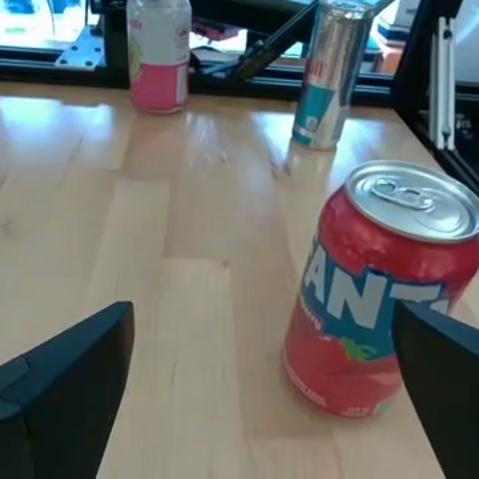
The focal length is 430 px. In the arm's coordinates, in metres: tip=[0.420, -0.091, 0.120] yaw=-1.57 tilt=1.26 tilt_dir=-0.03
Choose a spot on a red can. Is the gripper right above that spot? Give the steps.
Red can: pixel (397, 240)
Going straight down, the gripper lands: below the image
Gap right in the image ~ 0.056 m
Gap up in the image ~ 0.050 m
Image right, in the arm's axes = (cos(yaw), sin(yaw)) = (cos(-1.57), sin(-1.57)) = (0.001, -1.000)
Image up, in the arm's axes = (-sin(yaw), cos(yaw)) = (1.000, 0.001)
Move = gap right * image right + gap up * image up = 0.056 * (0.001, -1.000) + 0.050 * (1.000, 0.001) = (0.050, -0.056) m
Target = tip + move = (0.420, -0.091) + (0.050, -0.056) = (0.470, -0.147) m
Distance to move = sqrt(0.050**2 + (-0.056)**2) = 0.075 m
Lined up (within 0.02 m)? 0.075 >= 0.02, so no
